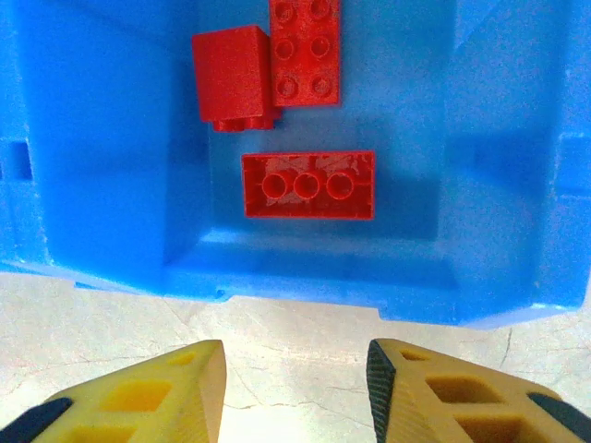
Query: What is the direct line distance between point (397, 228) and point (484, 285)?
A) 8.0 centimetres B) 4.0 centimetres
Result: A) 8.0 centimetres
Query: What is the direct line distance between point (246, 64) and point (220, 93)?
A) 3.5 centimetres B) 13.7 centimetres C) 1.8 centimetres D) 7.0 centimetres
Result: C) 1.8 centimetres
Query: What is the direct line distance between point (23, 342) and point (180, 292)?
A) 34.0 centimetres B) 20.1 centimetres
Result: B) 20.1 centimetres
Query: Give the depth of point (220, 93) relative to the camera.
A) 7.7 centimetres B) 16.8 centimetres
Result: B) 16.8 centimetres
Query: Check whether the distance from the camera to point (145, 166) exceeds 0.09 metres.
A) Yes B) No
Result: A) Yes
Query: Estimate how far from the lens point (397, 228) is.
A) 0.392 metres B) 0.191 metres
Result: B) 0.191 metres
